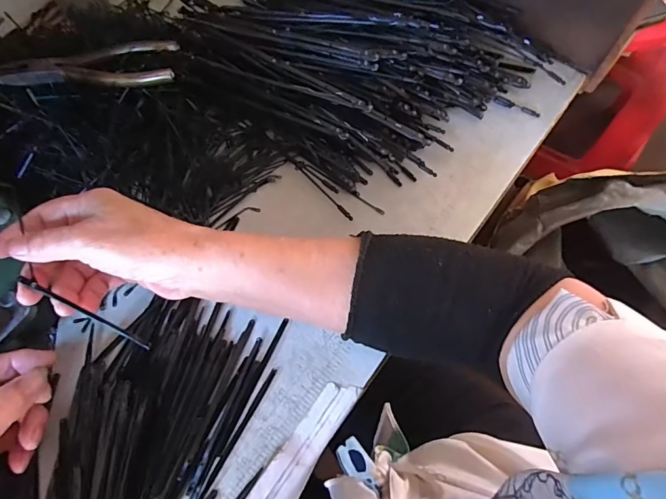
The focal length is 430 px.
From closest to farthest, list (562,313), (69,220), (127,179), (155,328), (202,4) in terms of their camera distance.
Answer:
(562,313) < (69,220) < (155,328) < (127,179) < (202,4)

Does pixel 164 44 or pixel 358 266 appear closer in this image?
pixel 358 266

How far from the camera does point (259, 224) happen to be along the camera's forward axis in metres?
0.352

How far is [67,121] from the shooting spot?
0.356 metres

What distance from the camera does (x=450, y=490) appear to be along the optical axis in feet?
1.135

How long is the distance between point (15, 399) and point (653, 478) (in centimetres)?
31.2

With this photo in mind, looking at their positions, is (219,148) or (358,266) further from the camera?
(219,148)

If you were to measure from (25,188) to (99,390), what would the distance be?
0.184 m

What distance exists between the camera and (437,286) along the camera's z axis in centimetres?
26.7

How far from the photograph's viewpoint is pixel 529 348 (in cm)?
24.1

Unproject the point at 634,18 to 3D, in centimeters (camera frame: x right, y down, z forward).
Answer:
(25.0, -19.3, 35.7)

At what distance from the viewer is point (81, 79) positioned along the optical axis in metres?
0.357

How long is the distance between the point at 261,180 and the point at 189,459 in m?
0.218

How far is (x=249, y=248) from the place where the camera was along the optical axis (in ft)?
0.882

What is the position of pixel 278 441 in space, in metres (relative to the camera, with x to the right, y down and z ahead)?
(-0.036, 0.128, 0.289)

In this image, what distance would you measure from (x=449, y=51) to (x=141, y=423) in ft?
1.227

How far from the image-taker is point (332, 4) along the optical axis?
38.4 cm

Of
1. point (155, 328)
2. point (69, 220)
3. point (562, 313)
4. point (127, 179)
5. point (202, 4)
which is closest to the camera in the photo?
point (562, 313)

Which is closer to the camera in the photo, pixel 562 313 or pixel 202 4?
pixel 562 313

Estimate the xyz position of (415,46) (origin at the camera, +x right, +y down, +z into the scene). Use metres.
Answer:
(0.071, -0.174, 0.363)

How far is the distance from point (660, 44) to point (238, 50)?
79.0 cm

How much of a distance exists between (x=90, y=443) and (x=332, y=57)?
342mm

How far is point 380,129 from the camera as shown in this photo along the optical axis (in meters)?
0.364
